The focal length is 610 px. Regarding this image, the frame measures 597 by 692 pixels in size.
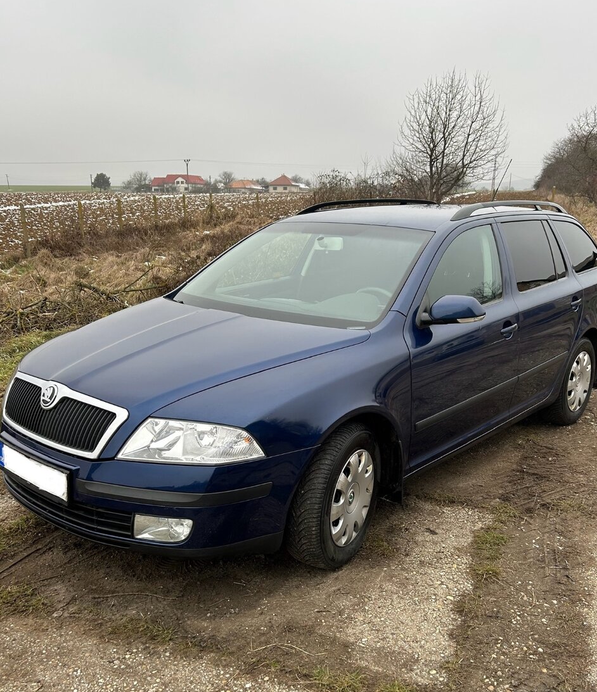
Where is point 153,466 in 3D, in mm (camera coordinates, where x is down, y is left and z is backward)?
(460, 553, -2325)

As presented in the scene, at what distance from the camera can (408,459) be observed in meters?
3.16

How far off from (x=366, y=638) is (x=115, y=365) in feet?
5.10

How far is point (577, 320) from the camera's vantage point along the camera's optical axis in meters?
4.58

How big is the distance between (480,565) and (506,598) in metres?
0.26

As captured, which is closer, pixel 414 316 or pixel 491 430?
pixel 414 316

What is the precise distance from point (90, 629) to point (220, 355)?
1.22 metres

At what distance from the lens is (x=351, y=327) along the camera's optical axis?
3.04 meters

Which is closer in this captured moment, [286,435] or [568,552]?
[286,435]

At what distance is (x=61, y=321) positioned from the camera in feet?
25.3

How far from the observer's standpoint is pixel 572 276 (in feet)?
15.3

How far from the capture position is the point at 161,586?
8.91 feet

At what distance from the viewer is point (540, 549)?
3.10 meters

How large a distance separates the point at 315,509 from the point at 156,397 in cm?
82

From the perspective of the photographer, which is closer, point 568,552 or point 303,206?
point 568,552

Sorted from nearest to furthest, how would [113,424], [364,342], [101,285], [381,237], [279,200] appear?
1. [113,424]
2. [364,342]
3. [381,237]
4. [101,285]
5. [279,200]

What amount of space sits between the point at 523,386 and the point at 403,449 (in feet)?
4.60

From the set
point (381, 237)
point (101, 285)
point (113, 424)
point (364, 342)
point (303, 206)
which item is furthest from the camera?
point (303, 206)

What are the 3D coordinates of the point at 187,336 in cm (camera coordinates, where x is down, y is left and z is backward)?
(-5, 55, -301)

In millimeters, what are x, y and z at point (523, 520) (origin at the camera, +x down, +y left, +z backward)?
(976, -1263, -3395)

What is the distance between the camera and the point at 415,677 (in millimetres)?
2218

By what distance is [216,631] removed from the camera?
2427mm

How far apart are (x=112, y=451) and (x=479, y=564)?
1825mm
